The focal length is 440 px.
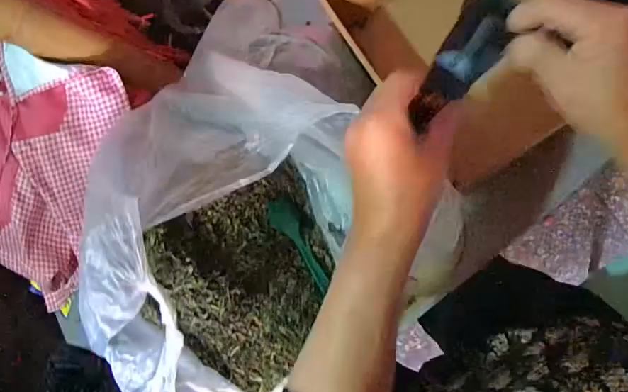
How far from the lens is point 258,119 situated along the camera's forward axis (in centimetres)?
41.5

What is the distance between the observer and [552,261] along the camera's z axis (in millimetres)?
869

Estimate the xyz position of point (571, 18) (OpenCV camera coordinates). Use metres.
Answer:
(0.132, -0.096, 0.188)

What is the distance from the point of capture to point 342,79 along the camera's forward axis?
44.0 cm

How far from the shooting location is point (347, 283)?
0.287 metres

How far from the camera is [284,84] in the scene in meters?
0.407

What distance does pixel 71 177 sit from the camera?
1.984 feet

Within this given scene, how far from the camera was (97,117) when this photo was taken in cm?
59.0

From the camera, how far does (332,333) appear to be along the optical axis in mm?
282

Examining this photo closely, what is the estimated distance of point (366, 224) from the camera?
28.6 cm
